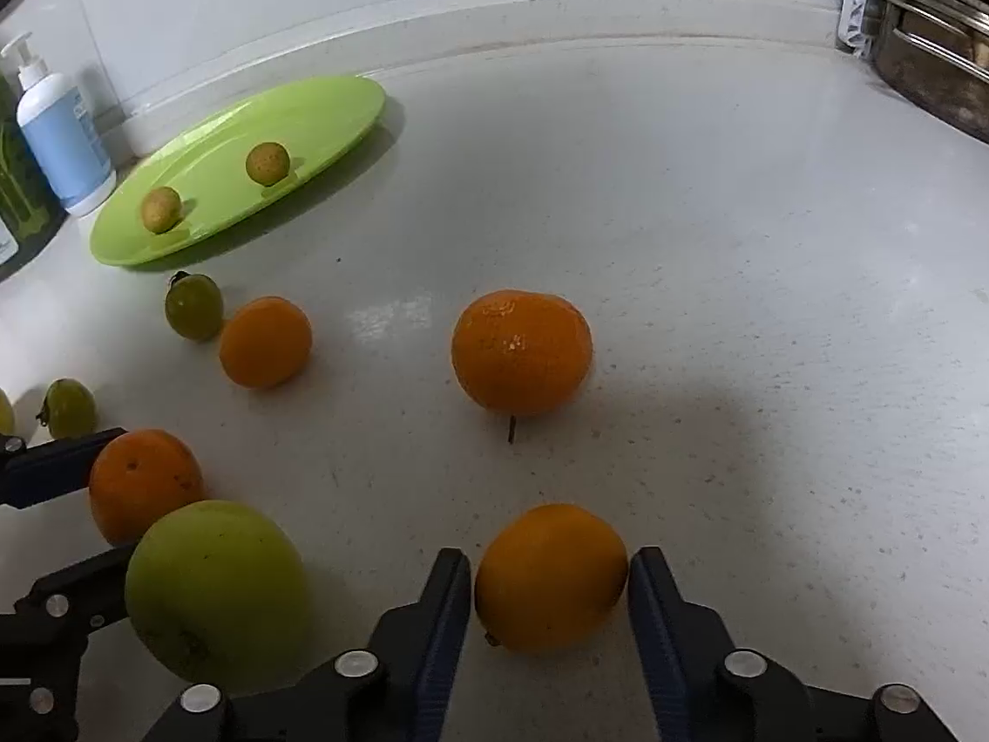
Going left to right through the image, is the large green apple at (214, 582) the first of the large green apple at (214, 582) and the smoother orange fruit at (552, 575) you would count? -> yes
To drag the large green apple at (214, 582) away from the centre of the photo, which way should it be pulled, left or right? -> left
